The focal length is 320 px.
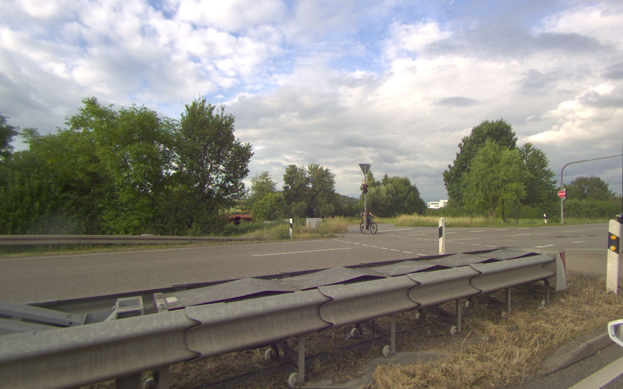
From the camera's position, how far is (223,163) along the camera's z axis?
59.6 ft

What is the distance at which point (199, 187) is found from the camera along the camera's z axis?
56.8 feet

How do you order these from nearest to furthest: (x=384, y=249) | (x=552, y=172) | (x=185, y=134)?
(x=384, y=249)
(x=185, y=134)
(x=552, y=172)

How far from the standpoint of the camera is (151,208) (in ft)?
51.4

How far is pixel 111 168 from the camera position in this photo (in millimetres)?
15002

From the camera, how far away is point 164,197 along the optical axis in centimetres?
1641

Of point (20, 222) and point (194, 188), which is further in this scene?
point (194, 188)

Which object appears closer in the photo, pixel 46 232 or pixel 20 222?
pixel 46 232

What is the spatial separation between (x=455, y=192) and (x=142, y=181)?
36.2m

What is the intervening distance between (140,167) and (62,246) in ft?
14.1

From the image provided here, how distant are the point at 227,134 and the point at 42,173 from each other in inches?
317

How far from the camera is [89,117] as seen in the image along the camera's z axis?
52.4 feet

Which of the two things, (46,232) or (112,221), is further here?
(112,221)

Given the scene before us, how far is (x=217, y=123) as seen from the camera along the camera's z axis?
643 inches

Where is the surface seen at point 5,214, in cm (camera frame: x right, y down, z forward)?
(-1256, 68, 1301)

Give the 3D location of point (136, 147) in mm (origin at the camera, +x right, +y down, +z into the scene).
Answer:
(-7752, -2077, 13961)

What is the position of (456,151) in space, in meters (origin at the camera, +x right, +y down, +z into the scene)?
(18.39, -5.59, 41.10)

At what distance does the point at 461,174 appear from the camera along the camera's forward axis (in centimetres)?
3795

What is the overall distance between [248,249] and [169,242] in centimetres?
401

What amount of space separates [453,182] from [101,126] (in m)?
36.7

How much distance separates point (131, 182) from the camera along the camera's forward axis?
16155mm

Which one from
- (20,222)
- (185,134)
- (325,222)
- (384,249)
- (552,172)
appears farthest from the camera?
(552,172)

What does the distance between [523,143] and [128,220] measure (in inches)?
1596
